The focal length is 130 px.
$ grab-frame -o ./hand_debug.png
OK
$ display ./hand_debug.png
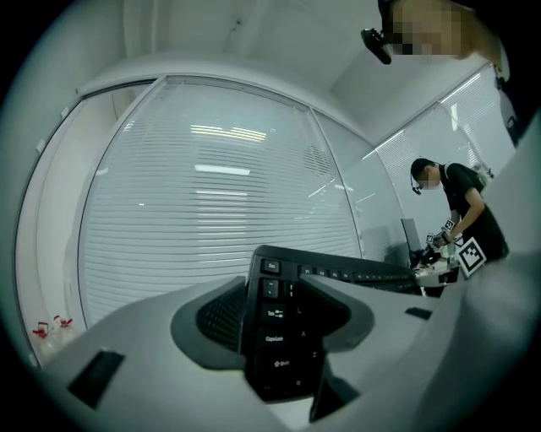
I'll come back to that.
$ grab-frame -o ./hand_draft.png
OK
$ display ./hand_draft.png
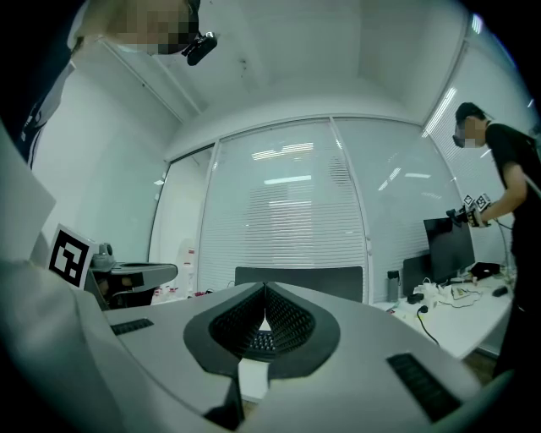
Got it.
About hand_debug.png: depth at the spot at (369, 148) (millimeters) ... 1227
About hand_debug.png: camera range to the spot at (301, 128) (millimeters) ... 768
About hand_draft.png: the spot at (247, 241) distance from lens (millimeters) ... 860
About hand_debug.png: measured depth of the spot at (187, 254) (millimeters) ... 316
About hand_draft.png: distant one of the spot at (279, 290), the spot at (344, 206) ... spot at (344, 206)
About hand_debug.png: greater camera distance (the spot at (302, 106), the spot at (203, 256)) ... spot at (302, 106)
